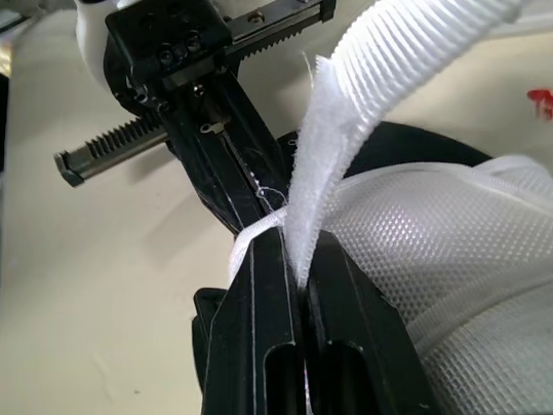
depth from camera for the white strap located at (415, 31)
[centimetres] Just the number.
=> 5.8
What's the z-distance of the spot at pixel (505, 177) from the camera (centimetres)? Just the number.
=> 12.2
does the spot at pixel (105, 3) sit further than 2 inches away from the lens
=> yes
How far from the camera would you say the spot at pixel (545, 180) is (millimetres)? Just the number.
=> 121
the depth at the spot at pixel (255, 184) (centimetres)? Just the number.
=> 13.5
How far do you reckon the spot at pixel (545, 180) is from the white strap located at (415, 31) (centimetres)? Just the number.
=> 8.9
